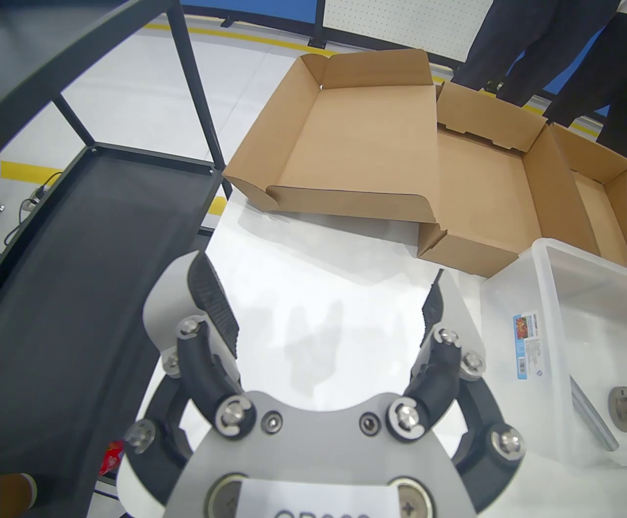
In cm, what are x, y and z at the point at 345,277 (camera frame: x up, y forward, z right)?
(-2.0, 28.7, 4.4)

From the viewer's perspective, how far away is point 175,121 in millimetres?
1198

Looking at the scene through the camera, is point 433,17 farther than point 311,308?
Yes

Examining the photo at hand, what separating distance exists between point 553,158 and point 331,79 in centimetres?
39.0

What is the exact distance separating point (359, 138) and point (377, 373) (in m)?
0.310

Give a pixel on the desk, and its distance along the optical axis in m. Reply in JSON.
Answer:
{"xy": [294, 255], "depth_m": 0.296}

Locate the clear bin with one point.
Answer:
[509,320]

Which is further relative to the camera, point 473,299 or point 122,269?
point 122,269

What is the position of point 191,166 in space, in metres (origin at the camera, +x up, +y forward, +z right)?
(0.216, 0.523, -0.266)

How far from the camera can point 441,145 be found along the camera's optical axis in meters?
0.412

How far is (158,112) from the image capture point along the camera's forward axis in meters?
1.227

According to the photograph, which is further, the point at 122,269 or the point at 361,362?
the point at 122,269

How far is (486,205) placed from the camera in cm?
35.8

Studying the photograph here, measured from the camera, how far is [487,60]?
26.44 inches

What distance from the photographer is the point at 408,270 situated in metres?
0.295

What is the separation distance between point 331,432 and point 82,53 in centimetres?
39.1

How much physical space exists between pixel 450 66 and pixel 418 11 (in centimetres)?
39.6

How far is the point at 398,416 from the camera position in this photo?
2.34 inches

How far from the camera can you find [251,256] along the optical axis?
291mm
